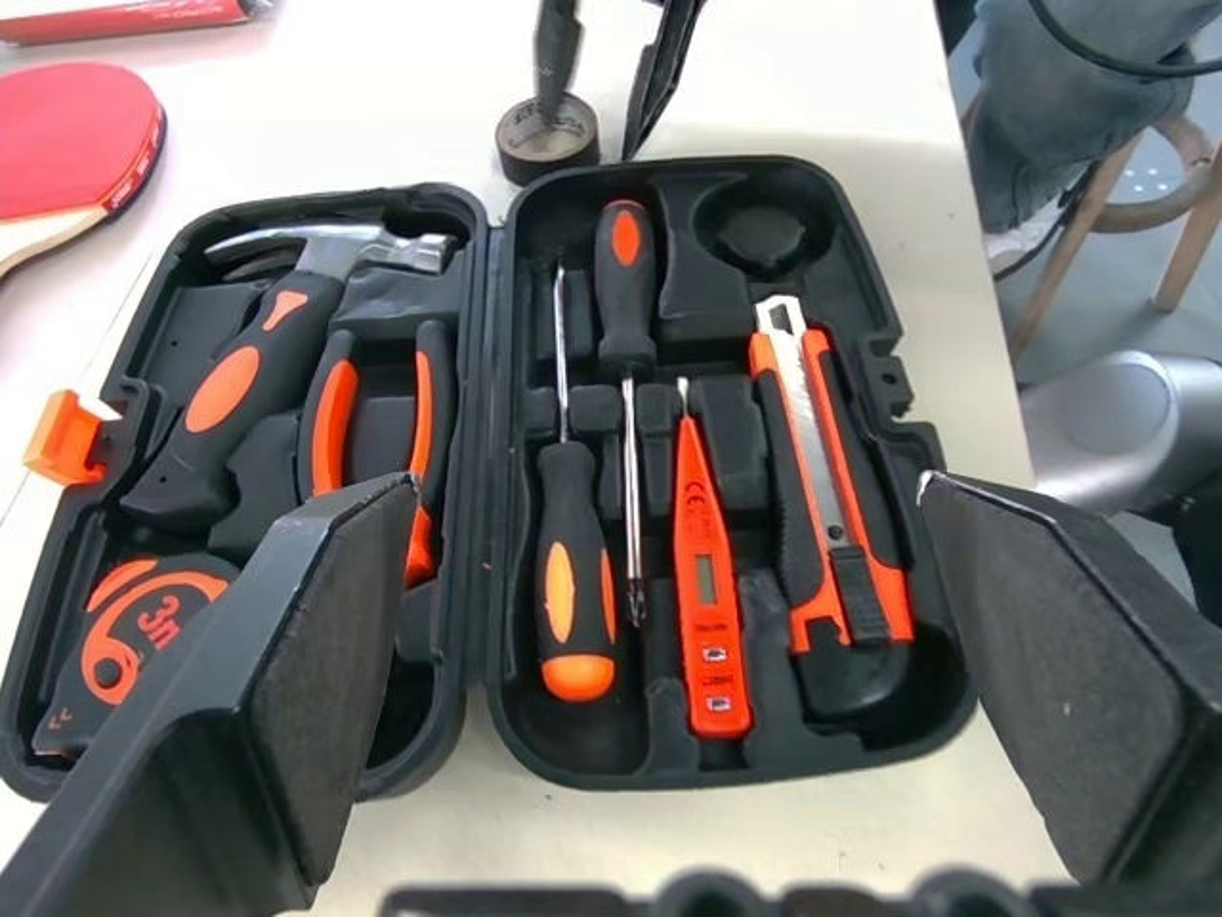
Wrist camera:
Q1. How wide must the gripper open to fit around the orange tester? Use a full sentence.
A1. The orange tester is roughly 1.8 cm across.

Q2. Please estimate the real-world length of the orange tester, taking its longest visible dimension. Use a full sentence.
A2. The estimate for the length of the orange tester is 10.2 cm.

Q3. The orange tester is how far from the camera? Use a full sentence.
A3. The distance between the lens and the orange tester is 21.7 cm.

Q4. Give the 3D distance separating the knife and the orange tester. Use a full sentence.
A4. In the real scene, the knife and the orange tester are separated by 5.1 cm, point to point.

